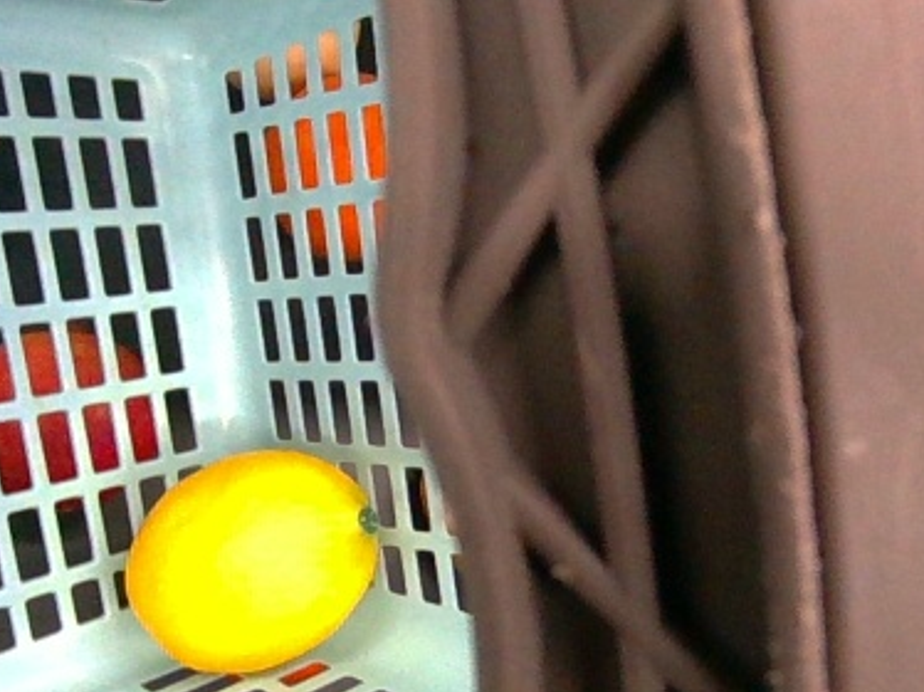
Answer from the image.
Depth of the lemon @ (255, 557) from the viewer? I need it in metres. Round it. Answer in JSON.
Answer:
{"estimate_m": 0.29}
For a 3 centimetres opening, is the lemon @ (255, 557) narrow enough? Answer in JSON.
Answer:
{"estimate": false}
